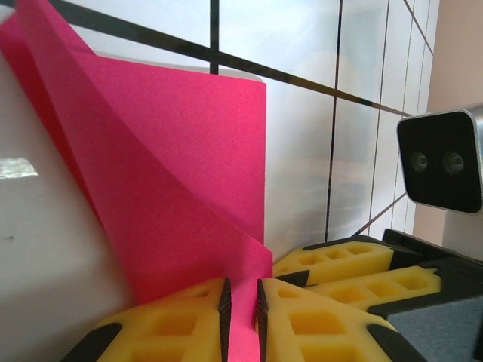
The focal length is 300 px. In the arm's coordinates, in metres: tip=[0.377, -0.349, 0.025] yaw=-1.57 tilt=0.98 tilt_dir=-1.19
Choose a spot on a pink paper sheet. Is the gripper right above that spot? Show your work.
Pink paper sheet: pixel (161, 145)
Where the gripper would land: (232, 287)
Gap right in the image: about -0.021 m
Gap up in the image: about 0.046 m
Image right, in the arm's axes = (cos(yaw), sin(yaw)) = (cos(-1.57), sin(-1.57)) = (0.001, -1.000)
Image up, in the arm's axes = (-sin(yaw), cos(yaw)) = (1.000, 0.001)
Move = gap right * image right + gap up * image up = -0.021 * (0.001, -1.000) + 0.046 * (1.000, 0.001) = (0.046, 0.021) m
New position = tip + move = (0.377, -0.349) + (0.046, 0.021) = (0.423, -0.328) m
Distance to move = sqrt(0.046^2 + 0.021^2) = 0.051 m
Lined up (within 0.02 m)? 0.051 >= 0.02, so no
